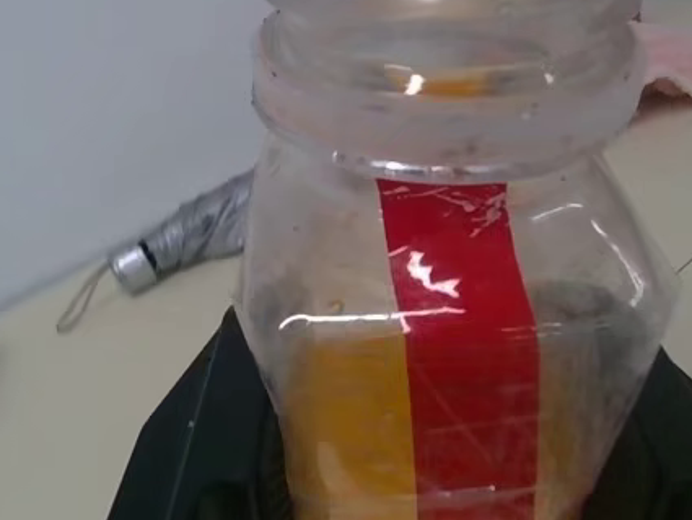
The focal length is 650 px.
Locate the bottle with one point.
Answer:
(455,250)

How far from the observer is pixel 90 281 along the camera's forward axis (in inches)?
19.45

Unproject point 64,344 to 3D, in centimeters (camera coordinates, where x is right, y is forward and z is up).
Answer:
(-19.3, 44.5, -5.8)

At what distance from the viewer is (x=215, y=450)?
6.1cm

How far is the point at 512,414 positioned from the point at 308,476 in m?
0.02

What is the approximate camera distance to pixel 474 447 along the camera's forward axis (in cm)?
6.2

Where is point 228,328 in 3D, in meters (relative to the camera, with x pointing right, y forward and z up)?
(-0.013, 0.075, -0.008)

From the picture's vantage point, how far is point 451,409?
0.199 ft

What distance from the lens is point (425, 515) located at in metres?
0.07

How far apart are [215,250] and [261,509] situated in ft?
1.38

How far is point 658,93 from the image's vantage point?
503mm

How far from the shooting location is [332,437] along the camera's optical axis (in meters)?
0.06

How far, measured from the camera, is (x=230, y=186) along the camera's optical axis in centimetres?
49.1
